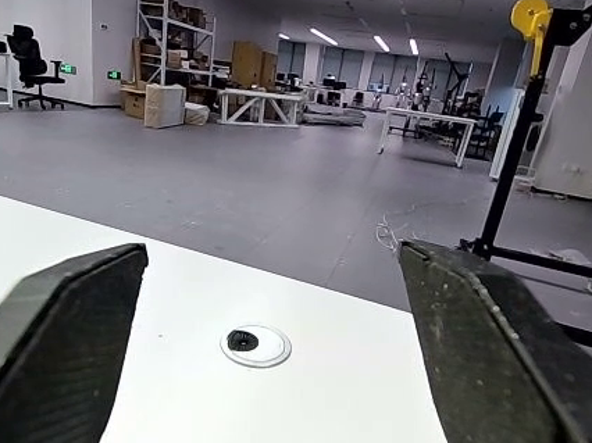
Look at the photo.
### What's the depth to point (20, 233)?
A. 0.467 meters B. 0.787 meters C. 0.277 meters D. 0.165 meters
A

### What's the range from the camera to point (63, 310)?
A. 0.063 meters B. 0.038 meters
A

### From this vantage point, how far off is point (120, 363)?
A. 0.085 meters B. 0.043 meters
A

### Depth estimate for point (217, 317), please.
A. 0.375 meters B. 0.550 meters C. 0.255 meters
A

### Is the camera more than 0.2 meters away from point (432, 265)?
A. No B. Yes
A

